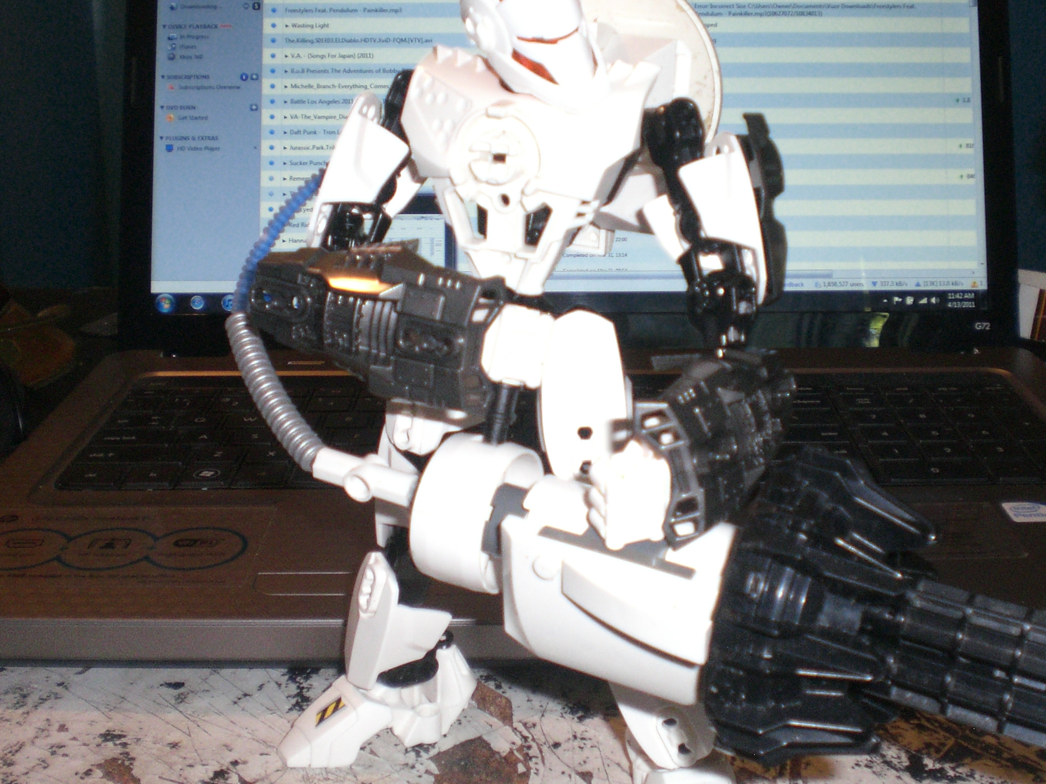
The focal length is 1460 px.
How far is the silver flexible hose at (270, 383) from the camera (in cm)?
35.5
